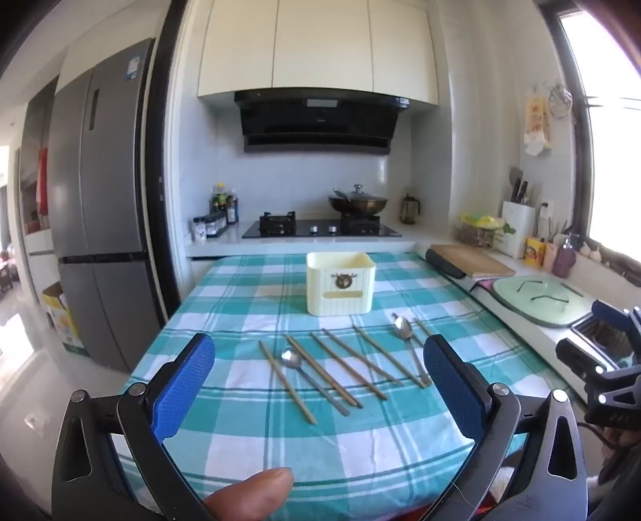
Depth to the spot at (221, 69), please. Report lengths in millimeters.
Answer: Around 866 mm.
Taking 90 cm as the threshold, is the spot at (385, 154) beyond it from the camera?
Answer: Yes.
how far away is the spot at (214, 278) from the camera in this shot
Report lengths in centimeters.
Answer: I'd estimate 79.2 cm.
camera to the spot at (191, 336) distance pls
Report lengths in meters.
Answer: It's about 0.486 m away.
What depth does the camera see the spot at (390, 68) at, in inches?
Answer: Its depth is about 36.7 in.
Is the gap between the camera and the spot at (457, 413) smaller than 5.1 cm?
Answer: No.
